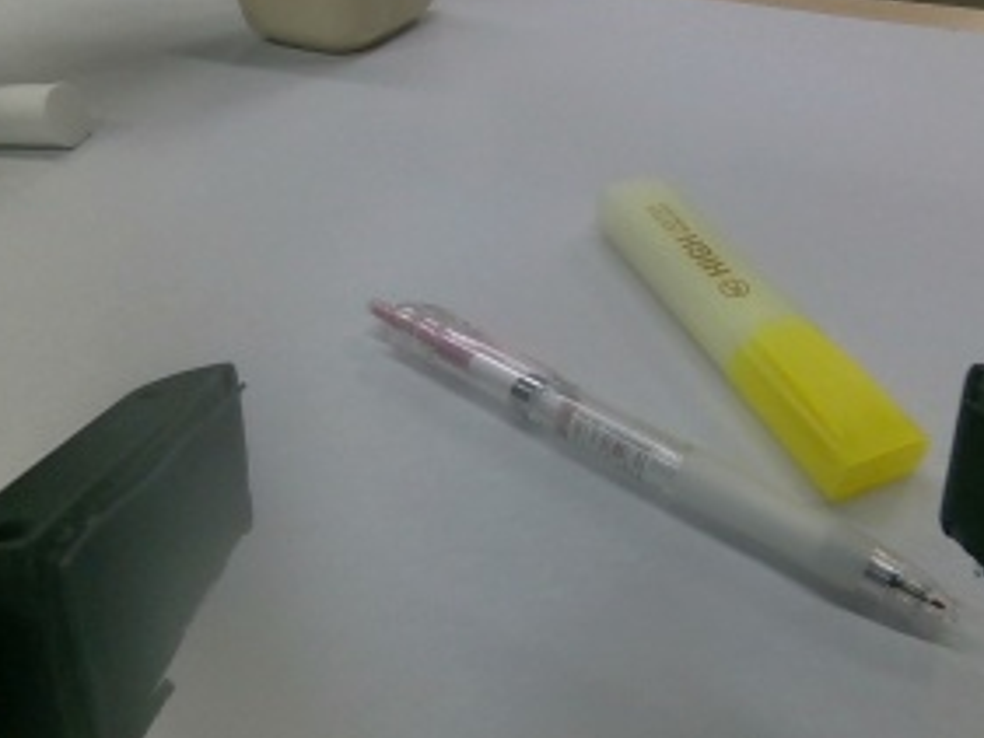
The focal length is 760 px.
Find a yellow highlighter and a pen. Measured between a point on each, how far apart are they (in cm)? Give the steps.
Yellow highlighter: pixel (856, 442), depth: about 15.3 cm
Pen: pixel (698, 487), depth: about 15.4 cm
Offset in the image plane: about 3.3 cm
Depth offset = 15.4 - 15.3 = 0.1 cm
Straight-line distance = sqrt(offset in the image plane^2 + depth offset^2) = sqrt(3.3^2 + 0.1^2) = 3.3 cm
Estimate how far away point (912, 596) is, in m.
0.134
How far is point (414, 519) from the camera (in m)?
0.160
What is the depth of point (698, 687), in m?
0.130
